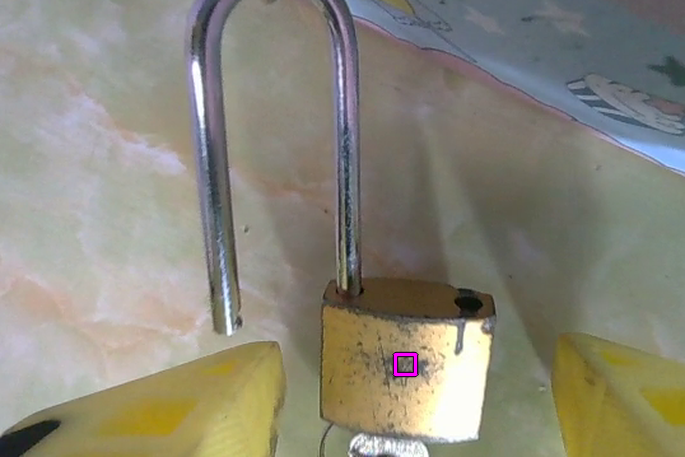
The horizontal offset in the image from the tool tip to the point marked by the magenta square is 2 millimetres left.
